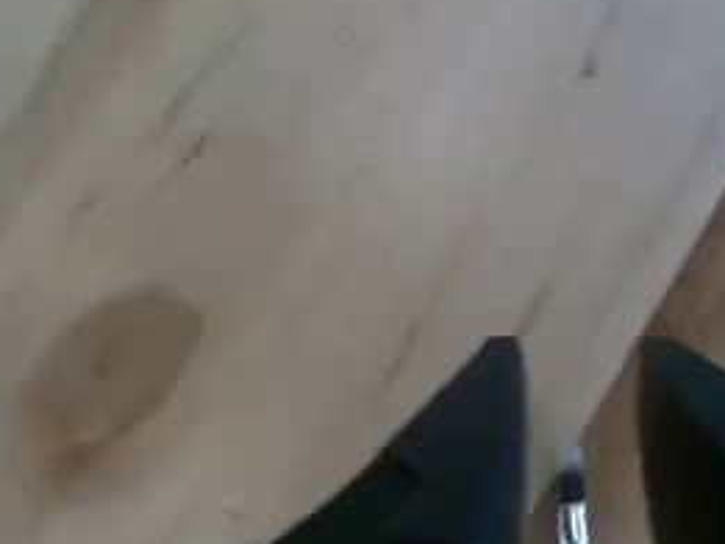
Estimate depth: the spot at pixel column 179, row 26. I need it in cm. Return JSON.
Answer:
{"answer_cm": 13.7}
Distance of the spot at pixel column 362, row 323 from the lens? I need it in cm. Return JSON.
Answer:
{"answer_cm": 14.0}
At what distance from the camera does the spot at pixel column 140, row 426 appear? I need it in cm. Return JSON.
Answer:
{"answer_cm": 13.9}
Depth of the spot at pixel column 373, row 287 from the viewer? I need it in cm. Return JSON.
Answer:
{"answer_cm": 14.0}
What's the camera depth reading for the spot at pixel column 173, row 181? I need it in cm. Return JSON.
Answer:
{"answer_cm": 13.8}
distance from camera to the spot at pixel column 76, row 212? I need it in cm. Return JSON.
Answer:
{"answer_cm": 13.7}
